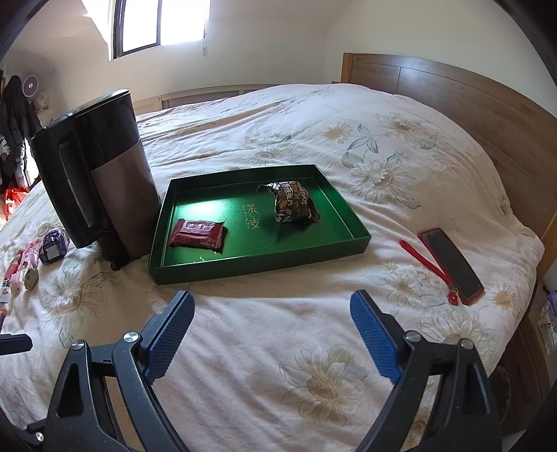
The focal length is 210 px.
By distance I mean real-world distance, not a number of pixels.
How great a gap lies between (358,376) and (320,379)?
0.127 feet

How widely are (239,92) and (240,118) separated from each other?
1298mm

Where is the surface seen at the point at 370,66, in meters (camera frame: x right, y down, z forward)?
(0.693, -1.172, 1.051)

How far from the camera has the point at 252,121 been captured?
28.32 inches

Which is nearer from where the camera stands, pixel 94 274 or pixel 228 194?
pixel 94 274

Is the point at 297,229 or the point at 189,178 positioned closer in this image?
the point at 297,229

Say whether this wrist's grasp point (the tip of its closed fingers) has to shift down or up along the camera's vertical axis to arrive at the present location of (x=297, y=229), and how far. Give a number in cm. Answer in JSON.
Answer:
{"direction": "up", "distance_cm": 4.2}

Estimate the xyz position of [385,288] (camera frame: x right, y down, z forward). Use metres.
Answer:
(0.140, 0.068, 0.232)

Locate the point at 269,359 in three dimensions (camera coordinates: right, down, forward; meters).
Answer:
(-0.003, 0.116, 0.171)

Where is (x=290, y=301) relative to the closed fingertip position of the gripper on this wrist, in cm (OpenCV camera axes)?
(1.9, 3.9, 9.8)

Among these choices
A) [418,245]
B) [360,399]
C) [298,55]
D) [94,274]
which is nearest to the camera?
[360,399]

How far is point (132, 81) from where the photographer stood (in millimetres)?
1283

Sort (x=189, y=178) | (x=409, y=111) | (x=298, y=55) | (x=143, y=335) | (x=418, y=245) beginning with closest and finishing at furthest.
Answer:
(x=143, y=335), (x=418, y=245), (x=189, y=178), (x=409, y=111), (x=298, y=55)

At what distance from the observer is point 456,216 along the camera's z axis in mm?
333

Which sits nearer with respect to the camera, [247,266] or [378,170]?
[247,266]

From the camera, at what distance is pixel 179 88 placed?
1504 mm

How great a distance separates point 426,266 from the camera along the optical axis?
0.867 feet

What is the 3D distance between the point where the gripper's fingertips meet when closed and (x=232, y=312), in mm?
103

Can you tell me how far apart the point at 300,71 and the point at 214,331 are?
2.255 meters

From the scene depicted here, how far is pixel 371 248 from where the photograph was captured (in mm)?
303

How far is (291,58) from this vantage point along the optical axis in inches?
60.79

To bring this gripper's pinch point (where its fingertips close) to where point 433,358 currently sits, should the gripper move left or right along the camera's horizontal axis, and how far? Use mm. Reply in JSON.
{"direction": "right", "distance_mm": 58}

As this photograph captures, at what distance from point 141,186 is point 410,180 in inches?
18.82

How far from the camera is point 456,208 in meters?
0.334

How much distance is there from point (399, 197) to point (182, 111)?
1.232 metres

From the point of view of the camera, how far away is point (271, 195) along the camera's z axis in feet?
1.307

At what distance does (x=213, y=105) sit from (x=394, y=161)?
1.112m
